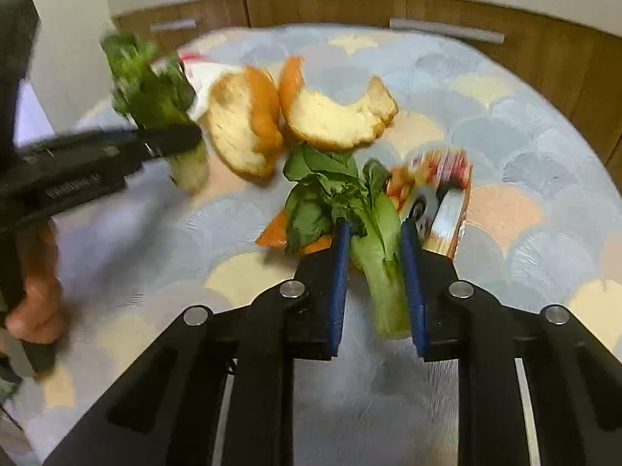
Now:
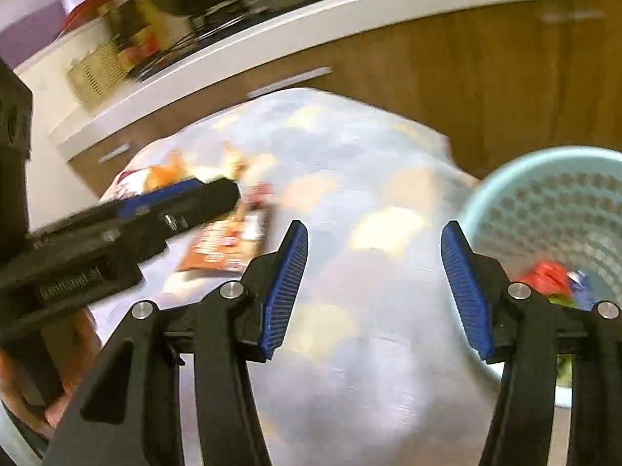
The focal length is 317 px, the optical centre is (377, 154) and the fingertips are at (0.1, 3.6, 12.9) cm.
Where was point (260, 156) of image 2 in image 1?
[412, 116]
